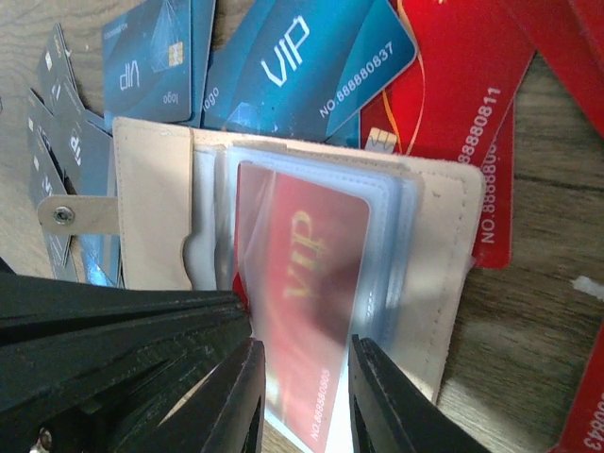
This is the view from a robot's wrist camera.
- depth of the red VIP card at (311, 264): 0.105 metres
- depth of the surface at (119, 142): 0.161 metres
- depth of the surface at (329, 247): 0.100 metres
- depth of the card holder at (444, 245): 0.086 metres
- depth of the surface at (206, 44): 0.138 metres
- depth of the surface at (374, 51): 0.094 metres
